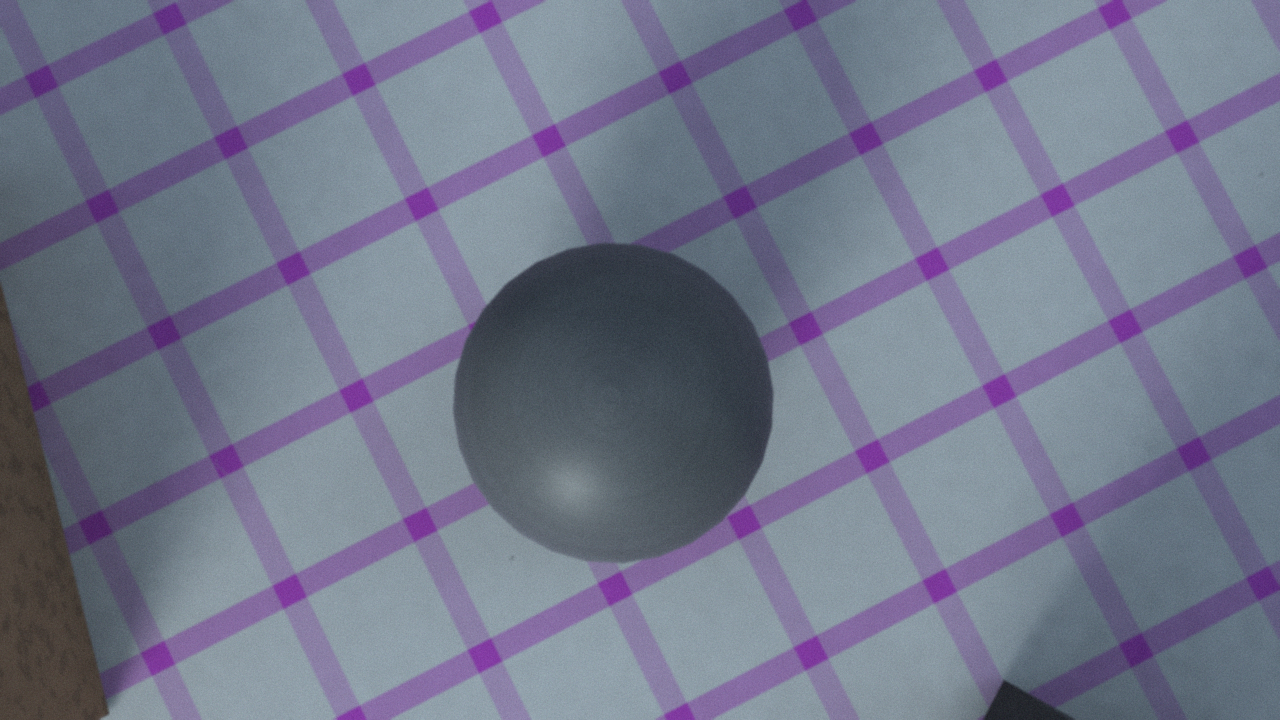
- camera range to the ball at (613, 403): 20.3cm.
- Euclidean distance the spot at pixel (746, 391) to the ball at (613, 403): 2.5cm.
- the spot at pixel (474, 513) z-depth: 25.8cm.
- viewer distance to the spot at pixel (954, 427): 26.0cm.
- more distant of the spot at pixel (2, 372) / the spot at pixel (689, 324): The spot at pixel (2, 372).
